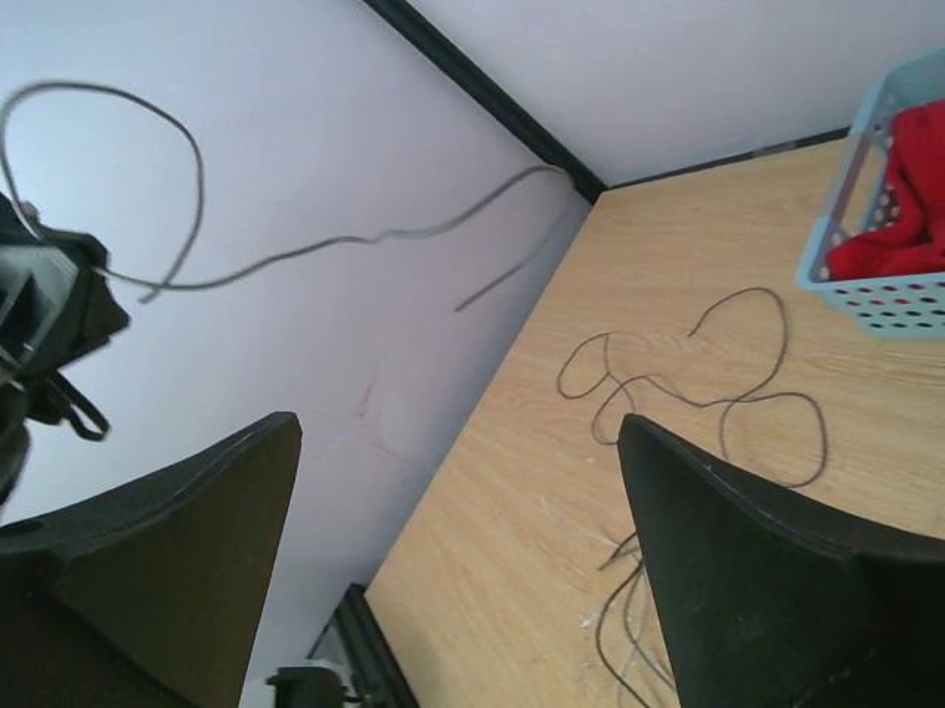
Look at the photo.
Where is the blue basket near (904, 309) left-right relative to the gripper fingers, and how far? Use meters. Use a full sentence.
To be in line with the blue basket near (904, 309), the fingertips should slide 0.283 meters right.
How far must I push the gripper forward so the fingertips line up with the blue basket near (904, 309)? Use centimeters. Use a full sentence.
The approach-axis offset between the TCP and the blue basket near (904, 309) is 18.1 centimeters.
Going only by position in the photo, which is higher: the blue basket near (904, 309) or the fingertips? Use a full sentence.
The blue basket near (904, 309) is higher in the photo.
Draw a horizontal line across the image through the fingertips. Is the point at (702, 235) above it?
Yes.
